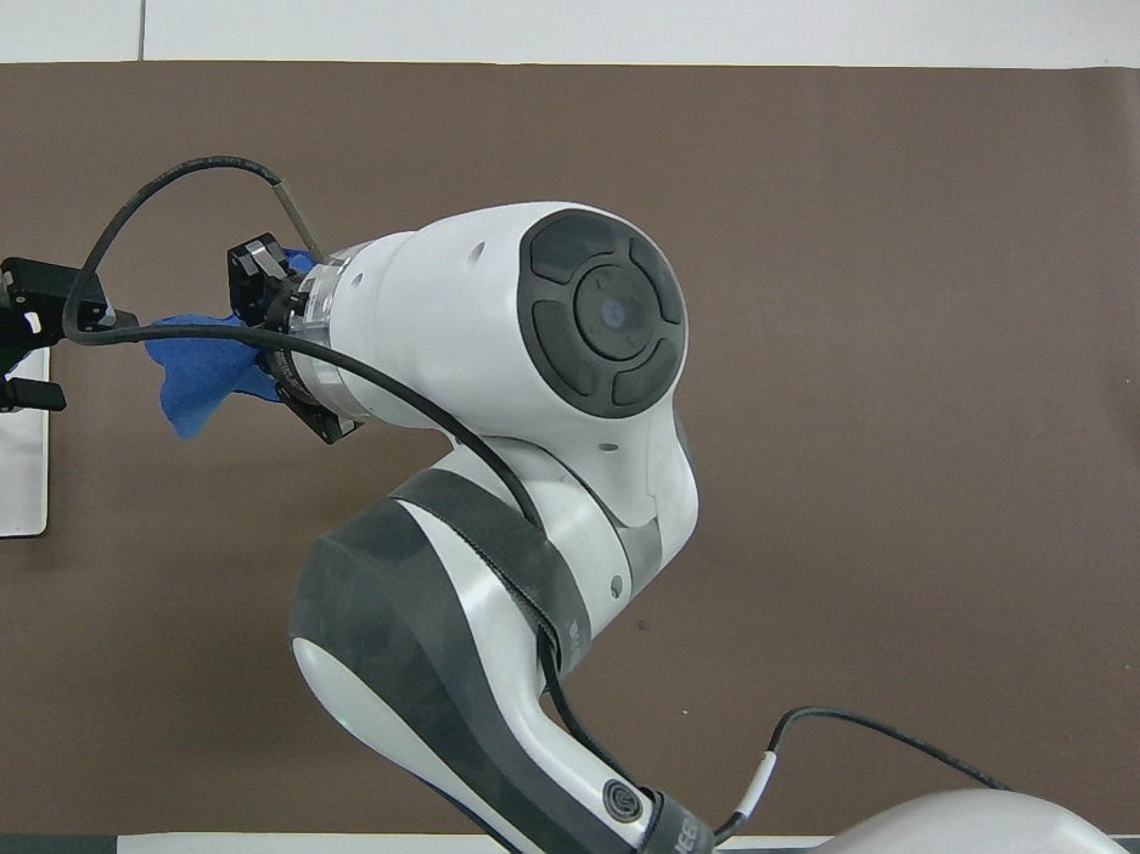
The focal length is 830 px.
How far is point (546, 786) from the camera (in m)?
0.28
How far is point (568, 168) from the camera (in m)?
0.89
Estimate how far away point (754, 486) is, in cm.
84.9
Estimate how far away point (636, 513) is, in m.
0.32
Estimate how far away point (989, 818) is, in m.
0.29
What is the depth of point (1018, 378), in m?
0.85
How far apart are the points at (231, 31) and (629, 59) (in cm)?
43.3
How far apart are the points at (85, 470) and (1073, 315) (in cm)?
103.1
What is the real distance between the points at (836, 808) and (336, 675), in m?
0.72
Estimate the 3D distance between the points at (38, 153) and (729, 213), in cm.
73.6
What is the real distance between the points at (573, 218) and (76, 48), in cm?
86.0
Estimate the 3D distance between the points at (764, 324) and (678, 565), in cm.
26.7
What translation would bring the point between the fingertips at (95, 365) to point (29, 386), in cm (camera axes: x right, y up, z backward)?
-4.7, -1.5, 0.1
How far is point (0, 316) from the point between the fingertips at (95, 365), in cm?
10.3
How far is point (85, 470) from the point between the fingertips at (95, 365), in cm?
28.8
